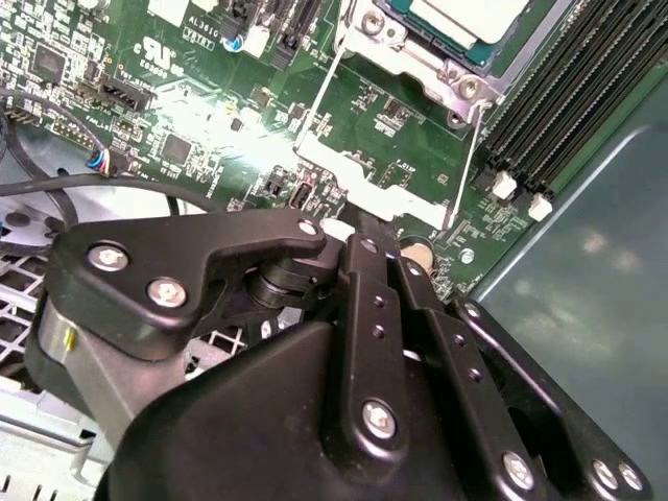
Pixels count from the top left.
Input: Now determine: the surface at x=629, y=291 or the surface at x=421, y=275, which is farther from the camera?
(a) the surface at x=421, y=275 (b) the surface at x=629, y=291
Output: (b) the surface at x=629, y=291
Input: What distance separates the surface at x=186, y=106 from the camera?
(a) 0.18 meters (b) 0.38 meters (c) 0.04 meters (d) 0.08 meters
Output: (a) 0.18 meters
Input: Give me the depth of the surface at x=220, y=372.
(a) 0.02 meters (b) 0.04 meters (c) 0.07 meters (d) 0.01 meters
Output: (c) 0.07 meters
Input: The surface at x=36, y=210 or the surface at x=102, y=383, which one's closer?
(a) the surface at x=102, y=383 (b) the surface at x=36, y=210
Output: (a) the surface at x=102, y=383
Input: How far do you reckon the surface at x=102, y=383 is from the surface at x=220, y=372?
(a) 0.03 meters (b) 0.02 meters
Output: (b) 0.02 meters
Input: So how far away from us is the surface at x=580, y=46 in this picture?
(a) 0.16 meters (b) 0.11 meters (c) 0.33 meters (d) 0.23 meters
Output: (a) 0.16 meters
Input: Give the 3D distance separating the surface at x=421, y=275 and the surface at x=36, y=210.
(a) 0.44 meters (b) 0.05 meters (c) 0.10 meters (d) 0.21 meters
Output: (d) 0.21 meters
